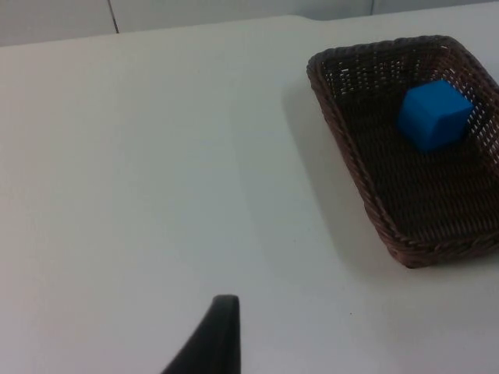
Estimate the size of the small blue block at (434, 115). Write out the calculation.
True span ≈ 7.8 cm
Edges: (409, 90), (458, 139)
Span in pixels = √((458 - 409)² + (139 - 90)²) = 69 px
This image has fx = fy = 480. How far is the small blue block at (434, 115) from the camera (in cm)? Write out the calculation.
Depth = focal length × true span / span in pixels = 480 × 7.8 / 69 = 54.3 cm
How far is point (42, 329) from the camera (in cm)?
43.0
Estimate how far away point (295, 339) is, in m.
0.41
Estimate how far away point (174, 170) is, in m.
0.55
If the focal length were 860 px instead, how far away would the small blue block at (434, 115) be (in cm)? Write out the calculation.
Depth = focal length × true span / span in pixels = 860 × 7.8 / 69 = 97.2 cm
